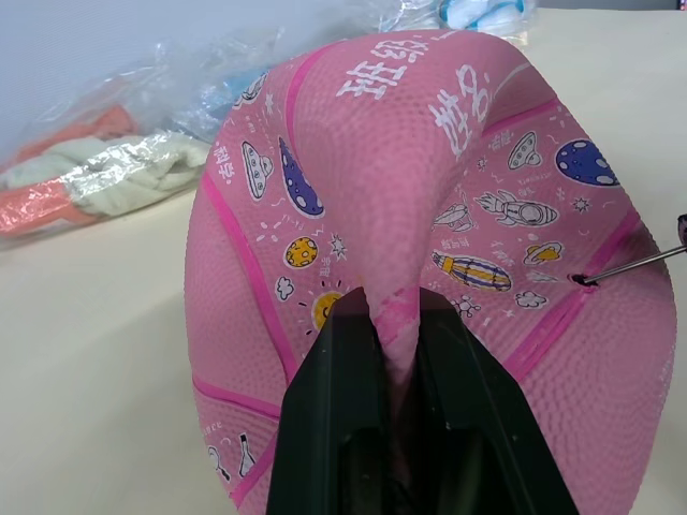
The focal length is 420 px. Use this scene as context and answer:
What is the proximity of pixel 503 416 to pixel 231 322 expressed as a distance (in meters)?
0.09

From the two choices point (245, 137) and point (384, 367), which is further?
point (245, 137)

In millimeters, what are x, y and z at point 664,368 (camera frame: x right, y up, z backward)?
(87, -31, -115)

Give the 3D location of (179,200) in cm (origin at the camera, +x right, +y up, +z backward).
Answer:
(-16.6, 5.5, -42.1)

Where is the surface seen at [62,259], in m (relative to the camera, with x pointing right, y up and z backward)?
(-0.255, -0.003, -0.376)

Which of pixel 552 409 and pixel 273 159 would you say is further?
pixel 273 159

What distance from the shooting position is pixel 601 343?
4.18 inches

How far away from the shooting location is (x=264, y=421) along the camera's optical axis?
0.11 m

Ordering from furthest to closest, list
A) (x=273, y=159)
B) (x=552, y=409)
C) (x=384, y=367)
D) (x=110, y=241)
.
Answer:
1. (x=110, y=241)
2. (x=273, y=159)
3. (x=552, y=409)
4. (x=384, y=367)

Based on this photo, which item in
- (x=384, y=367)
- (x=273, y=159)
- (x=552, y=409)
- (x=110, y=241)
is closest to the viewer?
(x=384, y=367)

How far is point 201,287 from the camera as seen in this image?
0.457ft

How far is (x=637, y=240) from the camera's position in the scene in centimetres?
13.2

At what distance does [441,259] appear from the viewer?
0.439 ft

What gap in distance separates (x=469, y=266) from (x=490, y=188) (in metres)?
0.04

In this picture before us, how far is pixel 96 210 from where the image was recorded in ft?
1.28

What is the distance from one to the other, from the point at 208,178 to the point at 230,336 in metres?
0.06

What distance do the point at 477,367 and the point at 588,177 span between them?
10.6cm

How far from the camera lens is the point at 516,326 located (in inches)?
4.07

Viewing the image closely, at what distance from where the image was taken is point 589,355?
0.10m

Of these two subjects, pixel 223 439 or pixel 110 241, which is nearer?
pixel 223 439

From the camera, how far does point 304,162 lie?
0.10 meters

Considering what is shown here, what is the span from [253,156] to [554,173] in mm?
101

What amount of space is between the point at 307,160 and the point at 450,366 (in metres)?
0.06
